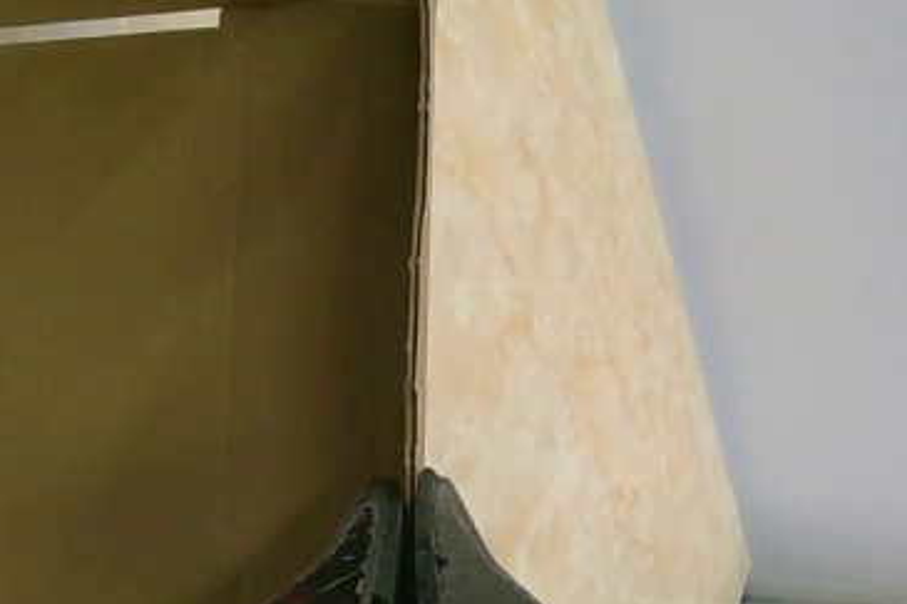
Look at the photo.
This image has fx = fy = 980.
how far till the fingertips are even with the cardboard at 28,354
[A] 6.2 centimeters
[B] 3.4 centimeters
[B]
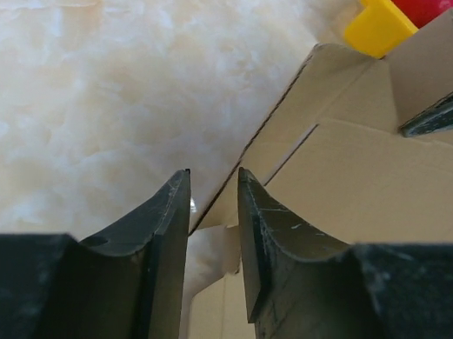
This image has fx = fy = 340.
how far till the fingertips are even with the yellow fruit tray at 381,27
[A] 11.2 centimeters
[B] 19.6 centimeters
[B]
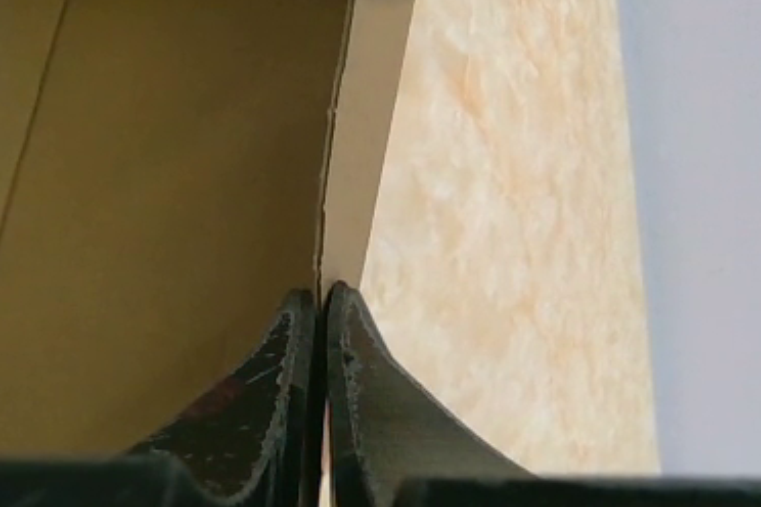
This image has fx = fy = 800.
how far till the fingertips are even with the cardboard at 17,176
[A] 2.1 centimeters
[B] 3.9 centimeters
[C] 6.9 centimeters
[C]
